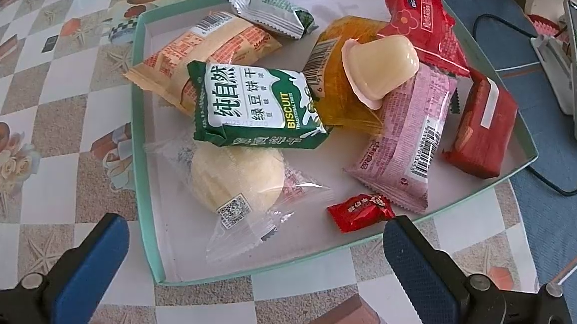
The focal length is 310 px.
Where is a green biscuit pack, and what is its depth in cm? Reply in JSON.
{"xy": [256, 105], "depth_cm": 15.8}
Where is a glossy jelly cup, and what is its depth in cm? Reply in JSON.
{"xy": [380, 66], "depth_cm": 16.6}
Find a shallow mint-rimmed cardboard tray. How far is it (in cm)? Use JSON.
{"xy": [492, 184], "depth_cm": 15.9}
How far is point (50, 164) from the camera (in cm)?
22.9
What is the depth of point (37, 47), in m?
0.306
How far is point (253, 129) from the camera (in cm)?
15.3
